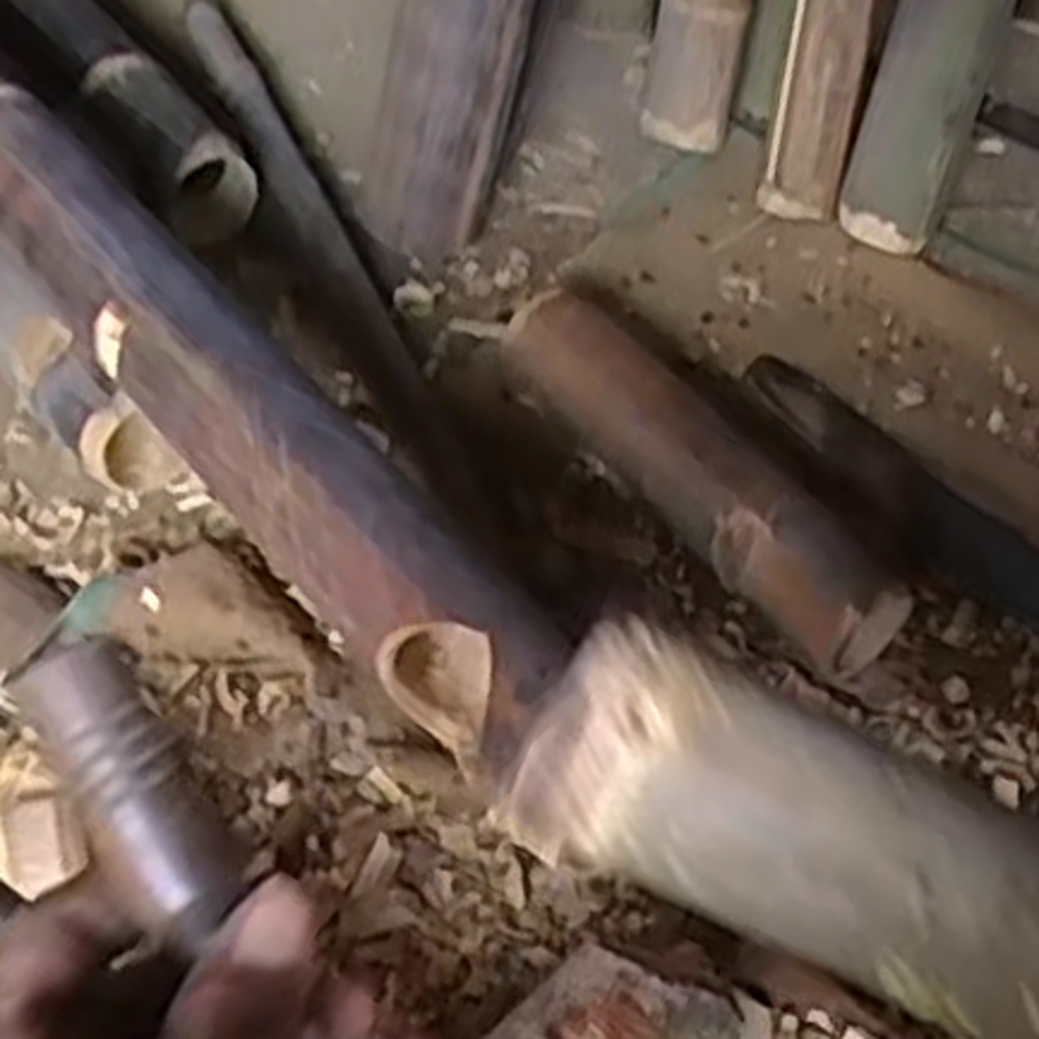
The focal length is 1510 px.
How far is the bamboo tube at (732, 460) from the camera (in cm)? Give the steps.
Endpoints: (533, 297), (887, 646)
True size ≈ 25.1 cm
Apparent size = √((887 − 533)² + (646 − 297)²) = 497 px
Depth = focal length × true size ÷ apparent size = 1510 × 25.1 ÷ 497 = 76.3 cm
